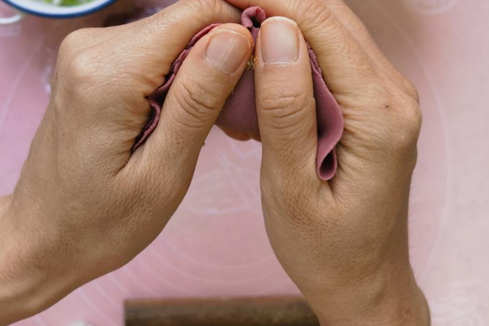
the purple dumpling dough at pixel (247, 109) distance from viewpoint = 304 mm
